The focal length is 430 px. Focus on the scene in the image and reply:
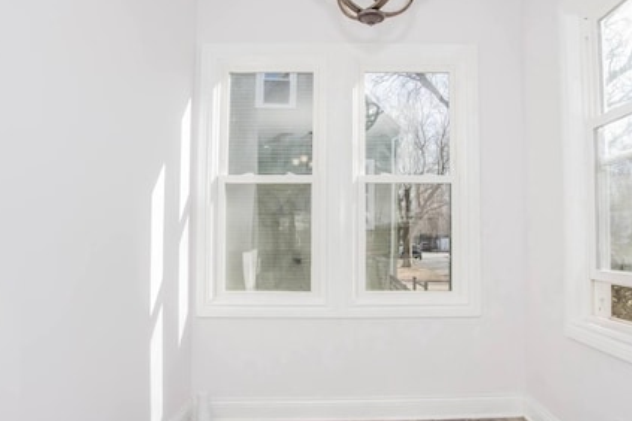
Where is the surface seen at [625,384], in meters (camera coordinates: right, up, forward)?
(1.37, -0.77, 1.80)

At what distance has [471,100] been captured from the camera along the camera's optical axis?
285cm

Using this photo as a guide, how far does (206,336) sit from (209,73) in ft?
5.72

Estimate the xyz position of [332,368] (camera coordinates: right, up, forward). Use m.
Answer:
(0.12, -1.03, 2.80)

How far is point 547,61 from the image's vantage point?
2.51 m

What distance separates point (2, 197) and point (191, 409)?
76.3 inches

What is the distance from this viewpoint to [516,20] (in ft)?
9.39

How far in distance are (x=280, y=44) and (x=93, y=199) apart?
1.70 metres

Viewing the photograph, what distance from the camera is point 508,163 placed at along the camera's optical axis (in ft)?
9.23

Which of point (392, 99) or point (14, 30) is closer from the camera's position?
point (14, 30)

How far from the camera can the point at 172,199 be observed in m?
2.58

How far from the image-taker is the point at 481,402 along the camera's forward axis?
2727mm

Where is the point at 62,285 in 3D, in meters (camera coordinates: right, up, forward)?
(-0.90, -0.27, 1.62)

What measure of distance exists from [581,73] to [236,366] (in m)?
2.70

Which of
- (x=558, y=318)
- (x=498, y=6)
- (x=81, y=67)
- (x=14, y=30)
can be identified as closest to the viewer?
(x=14, y=30)

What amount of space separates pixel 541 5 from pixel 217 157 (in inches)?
90.5

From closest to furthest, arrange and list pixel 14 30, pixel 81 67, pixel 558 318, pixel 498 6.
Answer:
pixel 14 30 < pixel 81 67 < pixel 558 318 < pixel 498 6

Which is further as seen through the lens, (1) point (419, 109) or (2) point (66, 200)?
(1) point (419, 109)

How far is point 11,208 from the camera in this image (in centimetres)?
140

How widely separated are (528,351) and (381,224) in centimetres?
127

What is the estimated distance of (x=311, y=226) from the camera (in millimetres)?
2953

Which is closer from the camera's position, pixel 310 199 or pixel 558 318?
pixel 558 318

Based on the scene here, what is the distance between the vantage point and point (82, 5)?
175 centimetres
